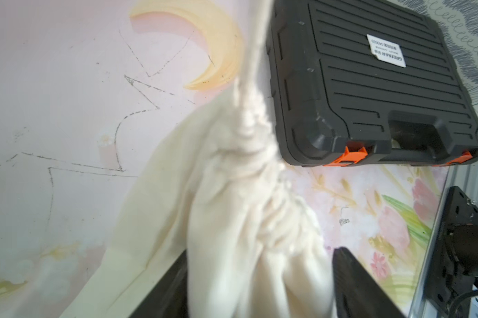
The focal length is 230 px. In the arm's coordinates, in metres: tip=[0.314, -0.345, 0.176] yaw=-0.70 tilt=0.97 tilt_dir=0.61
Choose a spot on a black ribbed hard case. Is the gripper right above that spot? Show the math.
Black ribbed hard case: at (353, 102)
Where the gripper would land: (207, 255)
Gap right in the picture ≈ 0.147 m
Gap up in the picture ≈ 0.155 m
Picture right, in the arm's axes = (cos(yaw), sin(yaw)) = (cos(-0.70), sin(-0.70)) = (0.765, -0.644)
Picture up, in the arm's axes = (-sin(yaw), cos(yaw)) = (0.644, 0.765)
Move = gap right * picture right + gap up * picture up = 0.147 * (0.765, -0.644) + 0.155 * (0.644, 0.765) = (0.212, 0.024) m
Target = tip + move = (0.314, -0.345) + (0.212, 0.024) = (0.526, -0.321) m
Length of the move = sqrt(0.212^2 + 0.024^2) = 0.213 m
Lined up (within 0.02 m)? 0.213 >= 0.02, so no
